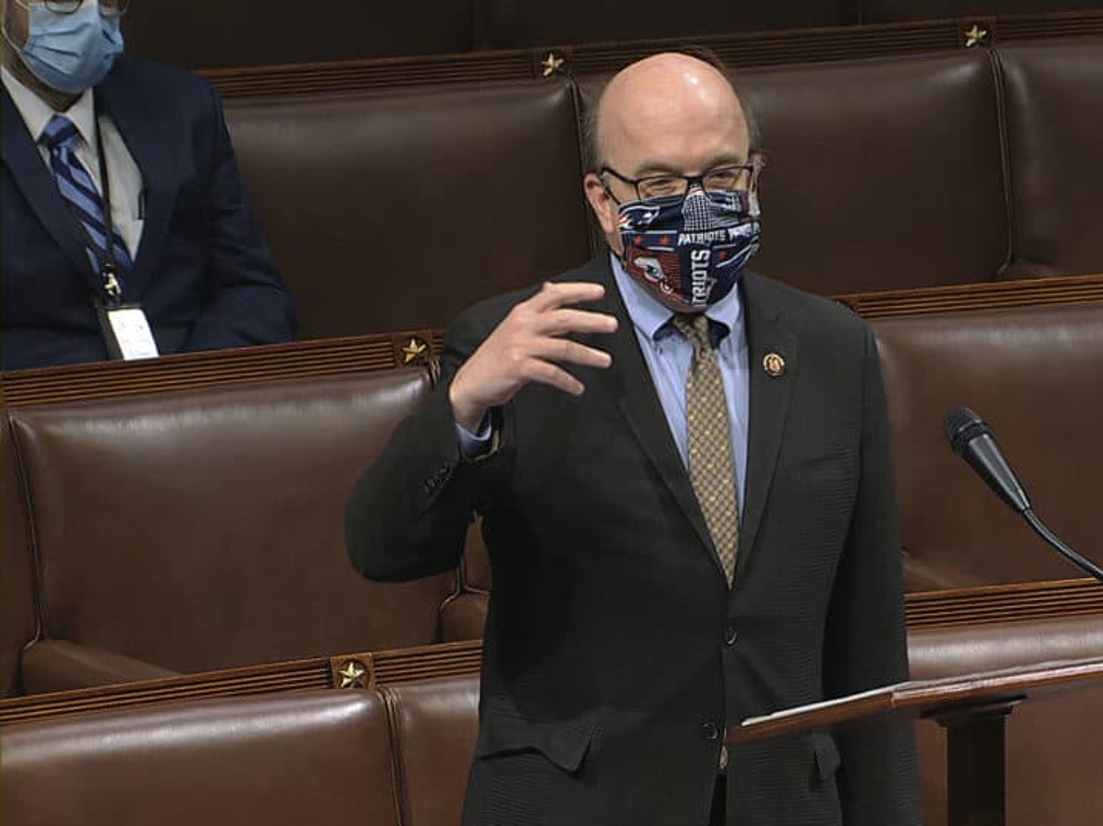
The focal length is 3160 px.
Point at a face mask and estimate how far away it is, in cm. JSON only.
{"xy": [689, 243], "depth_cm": 308.9}
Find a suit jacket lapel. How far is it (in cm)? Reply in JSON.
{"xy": [642, 396], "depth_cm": 312.5}
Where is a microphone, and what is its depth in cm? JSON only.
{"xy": [985, 456], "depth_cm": 293.3}
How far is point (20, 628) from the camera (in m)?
3.95
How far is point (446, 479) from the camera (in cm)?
295.3
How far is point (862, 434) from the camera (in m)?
3.22
